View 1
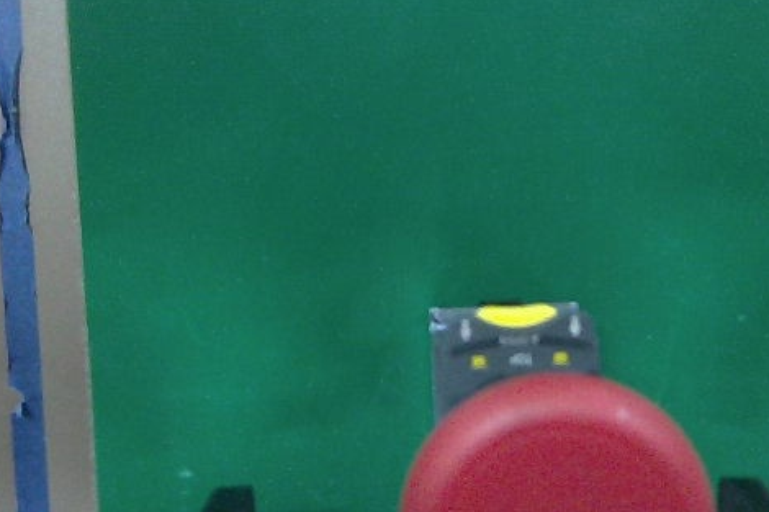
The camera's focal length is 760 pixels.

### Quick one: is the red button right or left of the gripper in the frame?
Right.

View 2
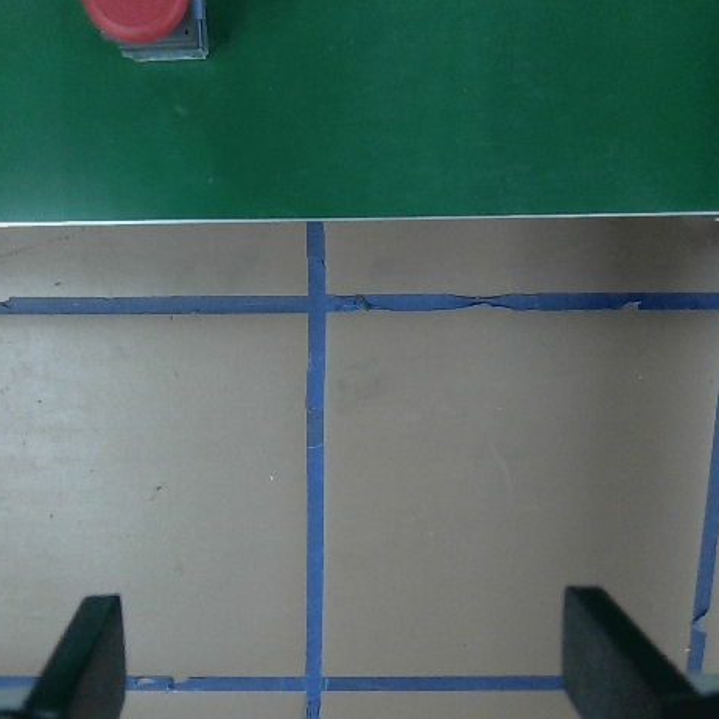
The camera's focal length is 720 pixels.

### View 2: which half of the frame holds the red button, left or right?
Left.

